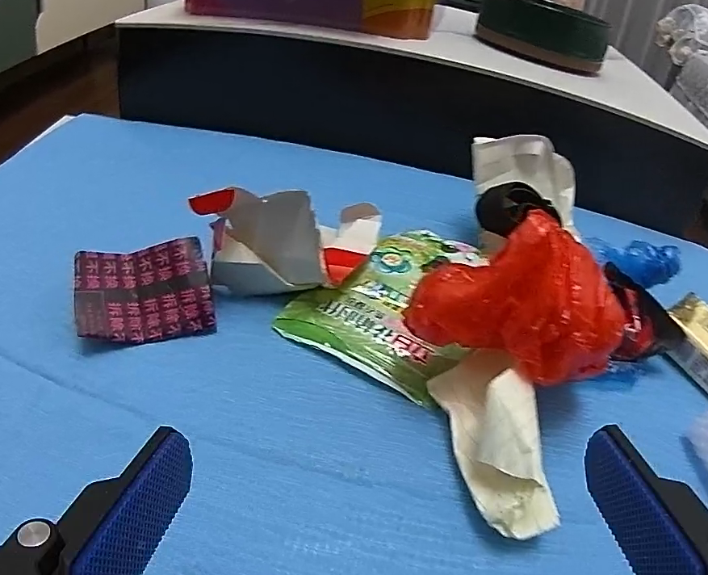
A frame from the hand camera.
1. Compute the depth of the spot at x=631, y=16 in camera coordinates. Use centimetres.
168.7 centimetres.
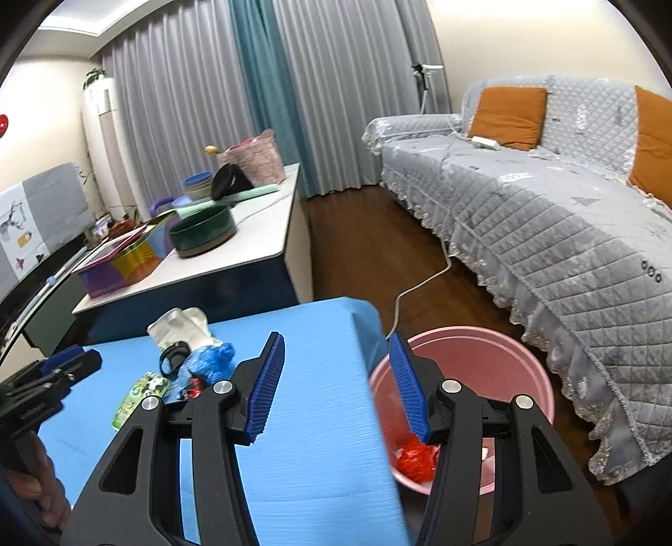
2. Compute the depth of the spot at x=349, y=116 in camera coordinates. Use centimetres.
182.6 centimetres.
